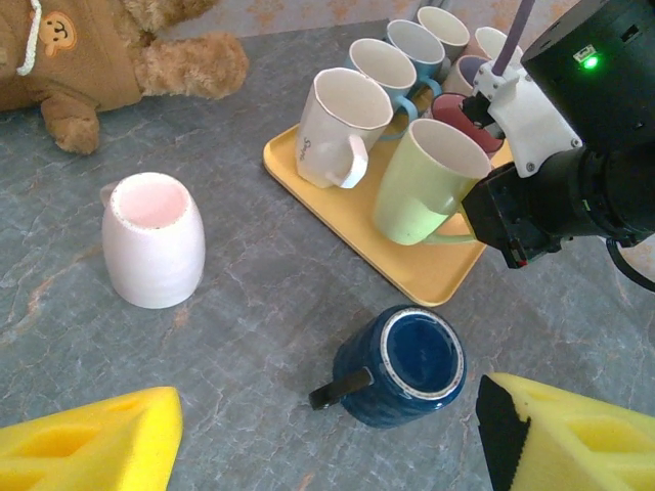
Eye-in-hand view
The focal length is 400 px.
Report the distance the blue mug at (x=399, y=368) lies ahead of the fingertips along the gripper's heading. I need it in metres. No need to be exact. For the fingertips to be even with the blue mug at (x=399, y=368), the arm must advance 0.16 meters.
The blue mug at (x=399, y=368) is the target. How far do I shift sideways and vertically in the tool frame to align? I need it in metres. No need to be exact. To center the blue mug at (x=399, y=368) on the tool axis, the gripper moves 0.05 meters right and 0.14 meters down.
